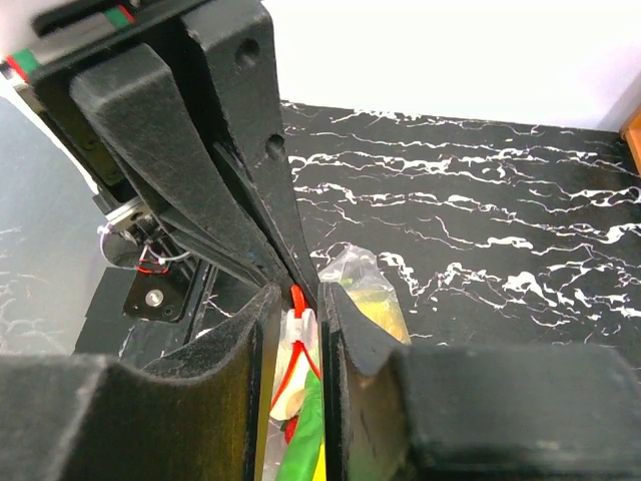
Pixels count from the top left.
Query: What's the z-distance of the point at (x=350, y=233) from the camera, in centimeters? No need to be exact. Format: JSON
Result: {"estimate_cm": 49}
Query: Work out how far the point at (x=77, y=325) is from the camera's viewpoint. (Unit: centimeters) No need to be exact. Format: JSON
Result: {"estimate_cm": 44}
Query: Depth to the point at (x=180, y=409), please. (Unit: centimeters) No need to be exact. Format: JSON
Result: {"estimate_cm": 5}
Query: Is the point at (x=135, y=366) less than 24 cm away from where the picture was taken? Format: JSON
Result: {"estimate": false}
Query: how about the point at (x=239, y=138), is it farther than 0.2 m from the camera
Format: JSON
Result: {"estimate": false}
